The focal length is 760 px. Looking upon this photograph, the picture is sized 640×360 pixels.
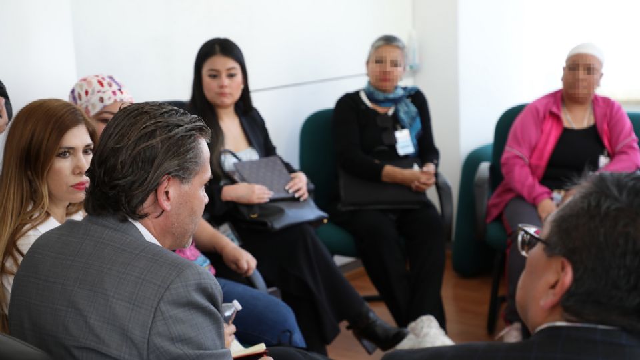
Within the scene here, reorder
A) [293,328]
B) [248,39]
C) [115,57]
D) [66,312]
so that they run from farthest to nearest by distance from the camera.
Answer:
[248,39]
[115,57]
[293,328]
[66,312]

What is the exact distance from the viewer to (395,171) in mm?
3861

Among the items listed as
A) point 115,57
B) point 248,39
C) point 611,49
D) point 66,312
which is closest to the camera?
point 66,312

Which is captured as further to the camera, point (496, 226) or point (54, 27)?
point (496, 226)

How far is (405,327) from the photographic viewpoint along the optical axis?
3697mm

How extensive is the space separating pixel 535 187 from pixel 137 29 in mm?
2082

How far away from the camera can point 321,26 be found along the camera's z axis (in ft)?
14.8

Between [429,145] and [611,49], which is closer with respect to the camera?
[429,145]

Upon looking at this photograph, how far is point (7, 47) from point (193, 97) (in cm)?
95

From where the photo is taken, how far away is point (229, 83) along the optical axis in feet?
11.1

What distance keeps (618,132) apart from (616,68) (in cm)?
132

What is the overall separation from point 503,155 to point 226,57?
1.57 metres

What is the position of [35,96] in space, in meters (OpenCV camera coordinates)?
(-1.04, -0.31, 2.77)

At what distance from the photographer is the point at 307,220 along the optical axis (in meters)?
3.30

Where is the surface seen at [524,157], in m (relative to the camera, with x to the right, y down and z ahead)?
(1.04, -0.11, 3.86)

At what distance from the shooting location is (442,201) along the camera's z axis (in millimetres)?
3846

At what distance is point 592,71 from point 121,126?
2.78 metres

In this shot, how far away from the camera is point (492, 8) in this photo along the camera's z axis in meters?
4.96

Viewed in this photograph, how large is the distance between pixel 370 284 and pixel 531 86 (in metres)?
1.81

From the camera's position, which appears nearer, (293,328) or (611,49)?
(293,328)

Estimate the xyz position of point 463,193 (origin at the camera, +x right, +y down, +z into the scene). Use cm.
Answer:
(87, 8, 462)

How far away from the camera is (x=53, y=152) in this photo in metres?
2.27

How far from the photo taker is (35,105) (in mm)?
2305
